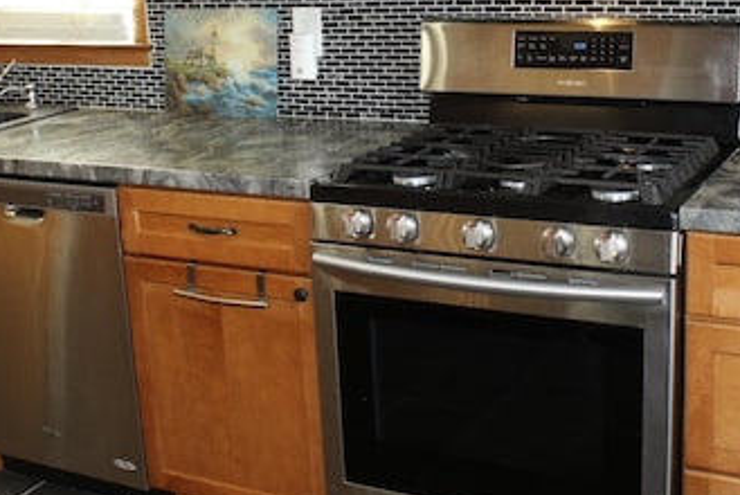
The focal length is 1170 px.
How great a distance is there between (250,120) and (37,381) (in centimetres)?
87

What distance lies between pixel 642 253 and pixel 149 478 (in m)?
1.39

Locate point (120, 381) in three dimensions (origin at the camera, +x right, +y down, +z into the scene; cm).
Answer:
(-59, 31, 279)

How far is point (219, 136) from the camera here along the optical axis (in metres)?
2.96

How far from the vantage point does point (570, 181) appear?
218 cm

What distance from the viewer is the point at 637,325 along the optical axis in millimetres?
2082

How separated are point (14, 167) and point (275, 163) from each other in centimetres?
66

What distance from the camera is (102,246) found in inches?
106

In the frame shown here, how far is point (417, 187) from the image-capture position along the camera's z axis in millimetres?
2245

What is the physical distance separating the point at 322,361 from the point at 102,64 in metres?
1.45

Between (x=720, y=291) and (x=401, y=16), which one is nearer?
(x=720, y=291)

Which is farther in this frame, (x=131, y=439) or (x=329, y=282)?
(x=131, y=439)

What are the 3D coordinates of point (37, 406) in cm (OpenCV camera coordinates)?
(-82, 39, 294)

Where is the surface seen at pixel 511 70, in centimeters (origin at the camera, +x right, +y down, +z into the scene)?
(34, -42, 276)

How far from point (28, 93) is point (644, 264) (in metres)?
2.18

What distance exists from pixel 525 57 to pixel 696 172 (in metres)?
0.61

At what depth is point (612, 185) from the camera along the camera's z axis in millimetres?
2111

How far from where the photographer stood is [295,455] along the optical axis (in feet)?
8.55

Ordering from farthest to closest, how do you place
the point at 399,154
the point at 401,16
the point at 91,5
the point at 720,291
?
the point at 91,5
the point at 401,16
the point at 399,154
the point at 720,291

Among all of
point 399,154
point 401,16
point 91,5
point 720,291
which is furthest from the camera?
point 91,5

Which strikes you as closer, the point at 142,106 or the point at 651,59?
the point at 651,59

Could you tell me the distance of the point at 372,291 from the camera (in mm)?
2329

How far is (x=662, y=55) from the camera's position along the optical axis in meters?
2.59
